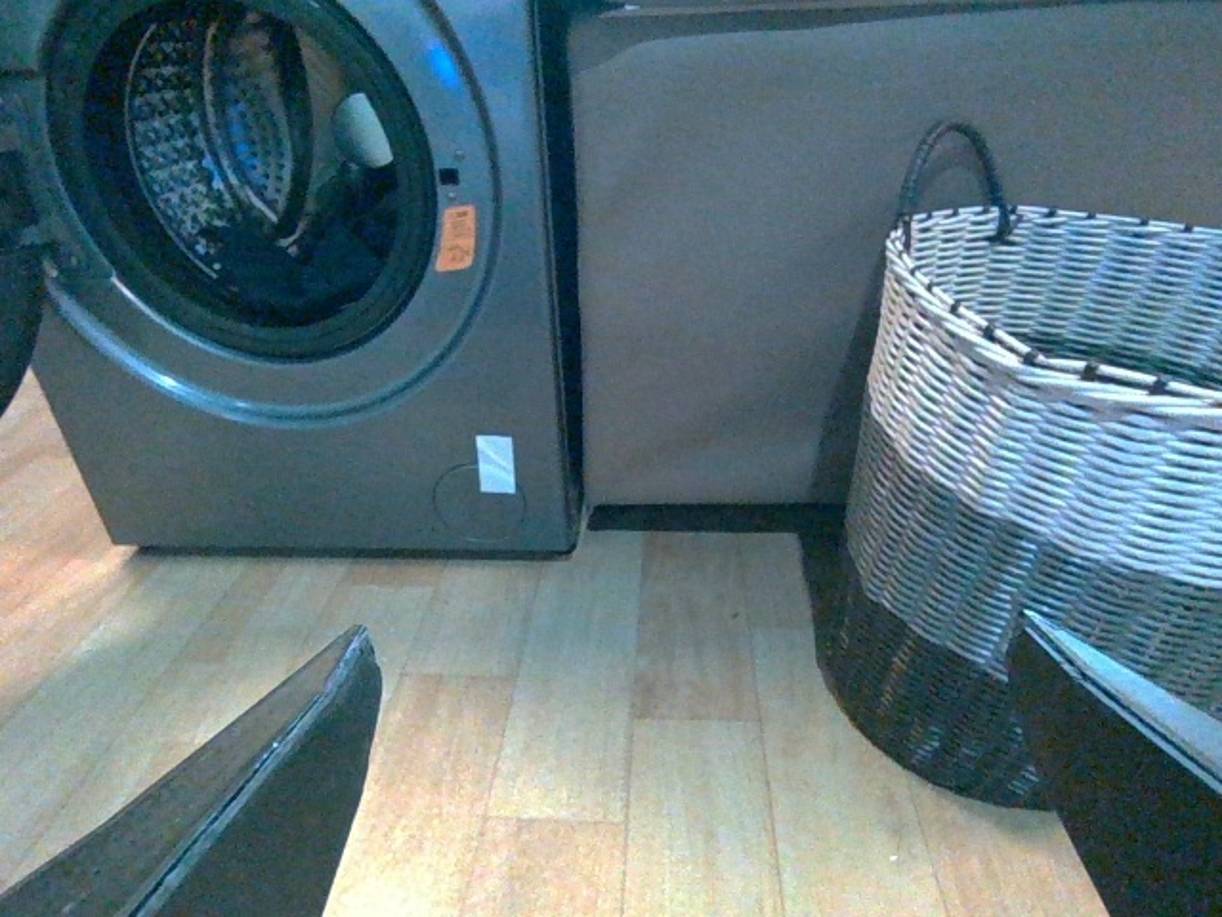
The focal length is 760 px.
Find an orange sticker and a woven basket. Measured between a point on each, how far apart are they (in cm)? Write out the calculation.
Orange sticker: at (455, 256), depth ≈ 74.9 cm
Woven basket: at (1037, 472), depth ≈ 50.2 cm
Difference across the image ≈ 48.6 cm
Depth difference = 74.9 − 50.2 = 24.7 cm
Distance = √(difference across the image² + depth difference²) = √(48.6² + 24.7²) = 54.5 cm
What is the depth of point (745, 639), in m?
0.841
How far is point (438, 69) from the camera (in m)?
0.666
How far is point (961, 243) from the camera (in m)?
0.721
